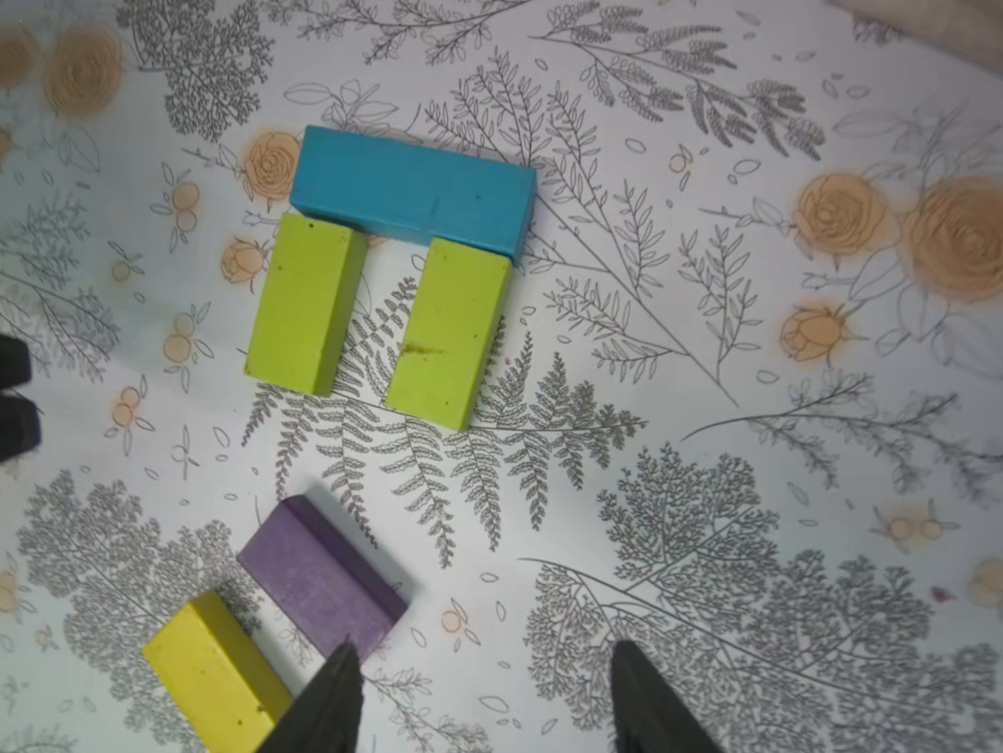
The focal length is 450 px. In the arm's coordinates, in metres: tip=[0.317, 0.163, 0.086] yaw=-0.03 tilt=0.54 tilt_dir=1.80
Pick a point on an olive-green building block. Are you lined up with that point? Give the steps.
Olive-green building block: at (318, 257)
Spot straight below the gripper: (512, 566)
Error right in the picture: about -0.072 m
Error up in the picture: about 0.107 m
Picture right, in the arm's axes = (cos(yaw), sin(yaw)) = (cos(-0.03), sin(-0.03)) = (1.000, -0.030)
Picture up, in the arm's axes = (-sin(yaw), cos(yaw)) = (0.030, 1.000)
Move = error right * picture right + error up * picture up = -0.072 * (1.000, -0.030) + 0.107 * (0.030, 1.000) = (-0.069, 0.109) m
New position = tip + move = (0.317, 0.163) + (-0.069, 0.109) = (0.248, 0.272) m
Distance to move = sqrt((-0.069)^2 + 0.109^2) = 0.129 m
Lined up (within 0.02 m)? 0.129 >= 0.02, so no
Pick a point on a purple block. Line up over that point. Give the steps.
Purple block: at (300, 558)
Spot straight below the gripper: (512, 566)
Error right in the picture: about -0.078 m
Error up in the picture: about 0.003 m
Picture right, in the arm's axes = (cos(yaw), sin(yaw)) = (cos(-0.03), sin(-0.03)) = (1.000, -0.030)
Picture up, in the arm's axes = (-sin(yaw), cos(yaw)) = (0.030, 1.000)
Move = error right * picture right + error up * picture up = -0.078 * (1.000, -0.030) + 0.003 * (0.030, 1.000) = (-0.078, 0.005) m
New position = tip + move = (0.317, 0.163) + (-0.078, 0.005) = (0.239, 0.168) m
Distance to move = sqrt((-0.078)^2 + 0.005^2) = 0.078 m
Lined up to begin with (within 0.02 m)? 0.078 >= 0.02, so no
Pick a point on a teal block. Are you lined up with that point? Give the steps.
Teal block: at (394, 189)
Spot straight below the gripper: (512, 566)
Error right in the picture: about -0.043 m
Error up in the picture: about 0.129 m
Picture right, in the arm's axes = (cos(yaw), sin(yaw)) = (cos(-0.03), sin(-0.03)) = (1.000, -0.030)
Picture up, in the arm's axes = (-sin(yaw), cos(yaw)) = (0.030, 1.000)
Move = error right * picture right + error up * picture up = -0.043 * (1.000, -0.030) + 0.129 * (0.030, 1.000) = (-0.039, 0.130) m
New position = tip + move = (0.317, 0.163) + (-0.039, 0.130) = (0.278, 0.293) m
Distance to move = sqrt((-0.039)^2 + 0.130^2) = 0.136 m
Lined up (within 0.02 m)? 0.136 >= 0.02, so no
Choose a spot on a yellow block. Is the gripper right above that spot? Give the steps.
Yellow block: at (219, 679)
Spot straight below the gripper: (512, 566)
Error right in the picture: about -0.110 m
Error up in the picture: about -0.041 m
Picture right, in the arm's axes = (cos(yaw), sin(yaw)) = (cos(-0.03), sin(-0.03)) = (1.000, -0.030)
Picture up, in the arm's axes = (-sin(yaw), cos(yaw)) = (0.030, 1.000)
Move = error right * picture right + error up * picture up = -0.110 * (1.000, -0.030) + (-0.041) * (0.030, 1.000) = (-0.111, -0.038) m
New position = tip + move = (0.317, 0.163) + (-0.111, -0.038) = (0.206, 0.125) m
Distance to move = sqrt((-0.111)^2 + (-0.038)^2) = 0.117 m
Lined up (within 0.02 m)? 0.117 >= 0.02, so no
